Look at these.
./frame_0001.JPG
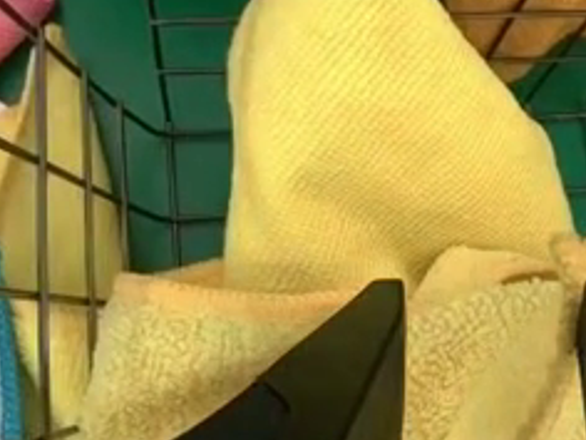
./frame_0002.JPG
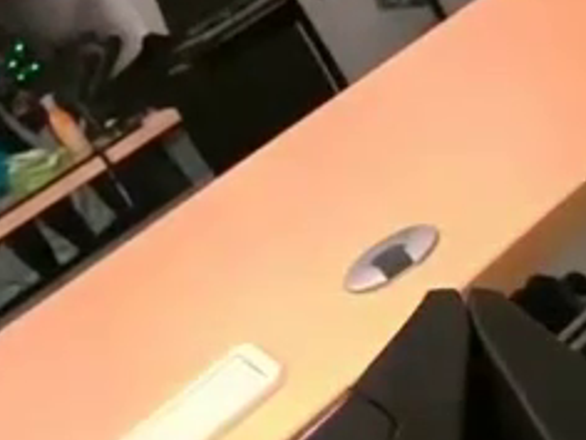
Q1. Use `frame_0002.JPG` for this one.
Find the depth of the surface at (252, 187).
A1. The surface at (252, 187) sits 1045 millimetres from the camera.

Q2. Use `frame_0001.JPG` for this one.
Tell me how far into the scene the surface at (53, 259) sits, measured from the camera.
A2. Seen from the camera, the surface at (53, 259) lies at a depth of 225 millimetres.

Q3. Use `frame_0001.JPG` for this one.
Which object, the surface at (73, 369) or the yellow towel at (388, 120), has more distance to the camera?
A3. Given the surface at (73, 369) and the yellow towel at (388, 120), the farther one from the lens is the surface at (73, 369).

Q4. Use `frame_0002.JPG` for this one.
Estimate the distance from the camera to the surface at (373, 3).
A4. Looking through the camera, the surface at (373, 3) is about 3936 millimetres away.

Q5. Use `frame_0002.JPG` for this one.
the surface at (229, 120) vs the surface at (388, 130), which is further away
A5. Of the two, the surface at (229, 120) and the surface at (388, 130), the farther is the surface at (229, 120).

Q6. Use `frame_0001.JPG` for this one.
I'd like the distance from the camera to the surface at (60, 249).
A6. Along the camera's viewing axis, the surface at (60, 249) is 228 millimetres out.

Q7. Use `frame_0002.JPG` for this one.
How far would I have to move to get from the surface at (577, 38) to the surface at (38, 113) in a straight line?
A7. Between the surface at (577, 38) and the surface at (38, 113), the distance is 2934 millimetres.

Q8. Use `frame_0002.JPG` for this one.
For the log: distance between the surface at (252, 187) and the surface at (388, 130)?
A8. distance from the surface at (252, 187) to the surface at (388, 130) is roughly 222 millimetres

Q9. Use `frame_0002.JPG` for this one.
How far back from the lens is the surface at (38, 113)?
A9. The depth of the surface at (38, 113) is 3396 millimetres.

